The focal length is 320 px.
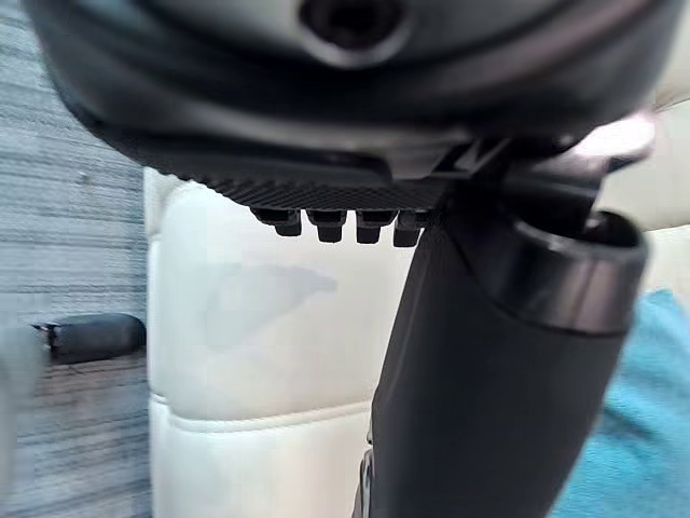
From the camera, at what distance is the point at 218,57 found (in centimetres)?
3.9

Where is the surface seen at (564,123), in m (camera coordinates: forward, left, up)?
(0.045, -0.029, 0.021)

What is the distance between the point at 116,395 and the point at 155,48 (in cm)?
63.8

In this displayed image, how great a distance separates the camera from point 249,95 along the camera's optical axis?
42 mm

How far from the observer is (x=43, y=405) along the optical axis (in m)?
0.466

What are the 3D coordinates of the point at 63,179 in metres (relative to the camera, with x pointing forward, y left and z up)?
(0.502, 0.465, 0.152)

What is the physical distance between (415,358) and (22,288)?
0.642 meters

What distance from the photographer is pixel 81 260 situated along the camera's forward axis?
0.505 m

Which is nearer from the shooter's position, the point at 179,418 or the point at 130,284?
the point at 179,418

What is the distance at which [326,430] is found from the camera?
26.0 cm

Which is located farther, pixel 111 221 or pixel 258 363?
pixel 111 221

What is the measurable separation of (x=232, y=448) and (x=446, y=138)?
0.270m

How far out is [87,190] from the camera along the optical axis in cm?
51.8

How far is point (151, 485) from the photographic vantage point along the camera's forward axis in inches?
20.72

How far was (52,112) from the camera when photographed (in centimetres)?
50.2

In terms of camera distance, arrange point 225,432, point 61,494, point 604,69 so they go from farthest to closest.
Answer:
1. point 61,494
2. point 225,432
3. point 604,69

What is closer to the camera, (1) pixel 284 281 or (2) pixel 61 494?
(1) pixel 284 281

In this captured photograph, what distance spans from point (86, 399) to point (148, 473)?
0.510 ft

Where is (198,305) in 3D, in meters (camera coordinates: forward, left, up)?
(0.260, 0.129, -0.024)

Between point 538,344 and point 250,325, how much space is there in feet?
0.771

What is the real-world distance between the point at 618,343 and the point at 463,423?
2.6 centimetres

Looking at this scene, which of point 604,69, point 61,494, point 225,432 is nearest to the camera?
point 604,69

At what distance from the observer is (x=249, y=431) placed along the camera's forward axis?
245mm
